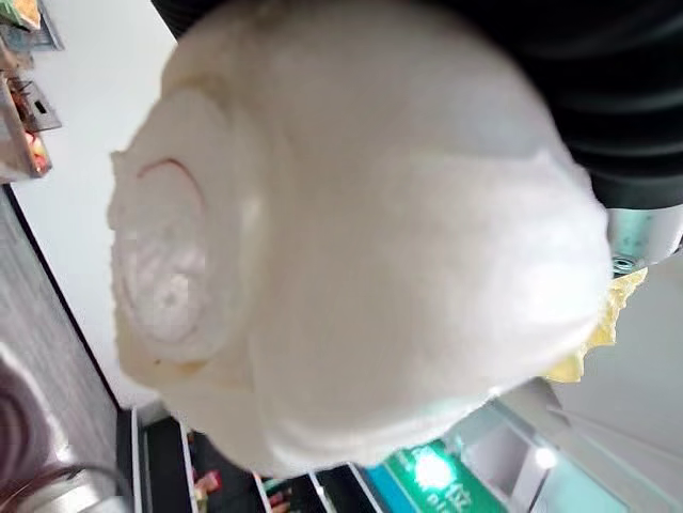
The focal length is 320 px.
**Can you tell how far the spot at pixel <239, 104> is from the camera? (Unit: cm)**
5.9 centimeters

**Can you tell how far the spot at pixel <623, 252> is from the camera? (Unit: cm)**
9.5 centimeters

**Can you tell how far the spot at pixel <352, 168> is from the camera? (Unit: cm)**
5.4 centimeters

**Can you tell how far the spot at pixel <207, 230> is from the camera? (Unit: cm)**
6.2 centimeters

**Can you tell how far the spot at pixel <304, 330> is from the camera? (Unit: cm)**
6.0 centimeters

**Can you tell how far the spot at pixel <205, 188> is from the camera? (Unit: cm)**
6.1 centimeters

